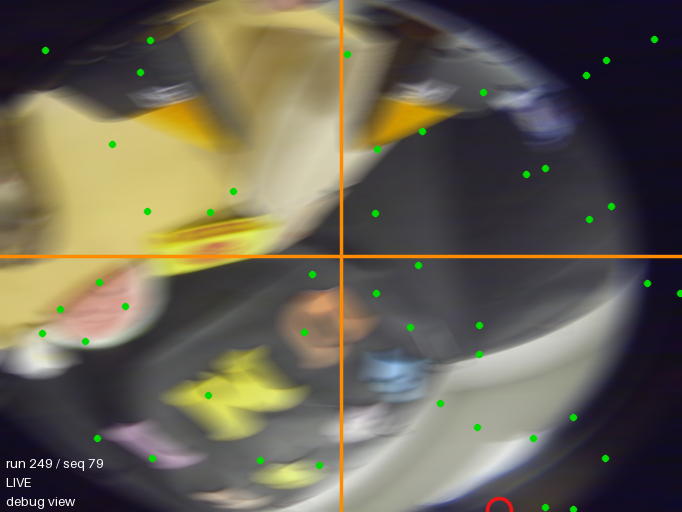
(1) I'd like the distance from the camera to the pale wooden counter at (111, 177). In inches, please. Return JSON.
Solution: {"estimate_in": 6.1}
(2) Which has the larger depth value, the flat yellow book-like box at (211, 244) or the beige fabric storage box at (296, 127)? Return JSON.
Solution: {"estimate": "flat yellow book-like box"}
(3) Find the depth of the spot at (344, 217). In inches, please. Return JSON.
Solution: {"estimate_in": 45.0}
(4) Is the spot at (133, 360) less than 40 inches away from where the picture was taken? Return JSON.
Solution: {"estimate": true}
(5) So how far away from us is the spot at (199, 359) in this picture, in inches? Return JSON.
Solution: {"estimate_in": 23.0}
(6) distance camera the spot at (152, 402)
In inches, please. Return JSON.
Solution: {"estimate_in": 15.5}
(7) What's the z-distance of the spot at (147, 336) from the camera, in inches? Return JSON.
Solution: {"estimate_in": 19.6}
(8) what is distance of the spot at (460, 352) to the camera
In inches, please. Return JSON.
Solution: {"estimate_in": 46.1}
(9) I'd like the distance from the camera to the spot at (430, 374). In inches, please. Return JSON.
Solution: {"estimate_in": 46.5}
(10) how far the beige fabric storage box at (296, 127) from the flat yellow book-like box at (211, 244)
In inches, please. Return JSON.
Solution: {"estimate_in": 15.9}
